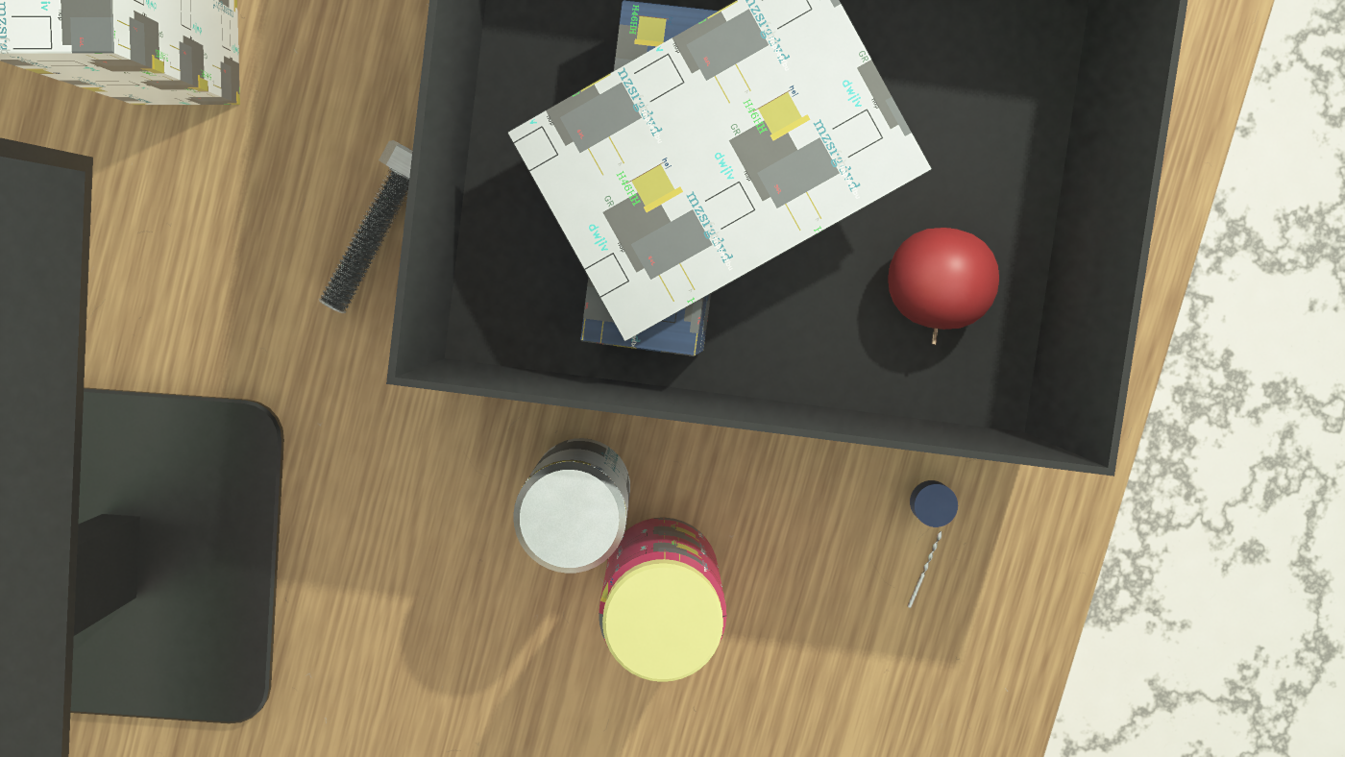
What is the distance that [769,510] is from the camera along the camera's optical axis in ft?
2.958

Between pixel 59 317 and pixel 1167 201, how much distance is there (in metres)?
0.688

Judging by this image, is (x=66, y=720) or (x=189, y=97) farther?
(x=189, y=97)

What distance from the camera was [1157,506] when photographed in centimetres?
170.8

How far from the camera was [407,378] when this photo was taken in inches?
28.45

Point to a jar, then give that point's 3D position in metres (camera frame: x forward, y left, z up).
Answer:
(662, 600), at (0.765, 0.006, -0.128)

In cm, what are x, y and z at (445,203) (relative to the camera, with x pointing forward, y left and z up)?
(81.3, 13.8, 10.7)

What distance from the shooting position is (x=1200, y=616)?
1.719 m

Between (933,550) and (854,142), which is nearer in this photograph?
(854,142)

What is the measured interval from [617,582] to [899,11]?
1.361 feet

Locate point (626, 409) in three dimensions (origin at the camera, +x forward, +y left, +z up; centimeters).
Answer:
(72.5, 2.5, -1.7)

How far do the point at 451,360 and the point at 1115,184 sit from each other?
1.404 feet

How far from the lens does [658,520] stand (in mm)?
886

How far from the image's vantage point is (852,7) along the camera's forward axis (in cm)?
87.4

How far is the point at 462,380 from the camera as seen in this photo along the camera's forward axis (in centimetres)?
75.1

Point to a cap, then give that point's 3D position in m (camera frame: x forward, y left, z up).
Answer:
(934, 503), at (0.885, -0.174, -0.083)

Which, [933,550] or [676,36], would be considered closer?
[676,36]

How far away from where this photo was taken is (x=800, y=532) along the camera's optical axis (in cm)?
90.3

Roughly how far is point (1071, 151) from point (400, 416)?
476 mm
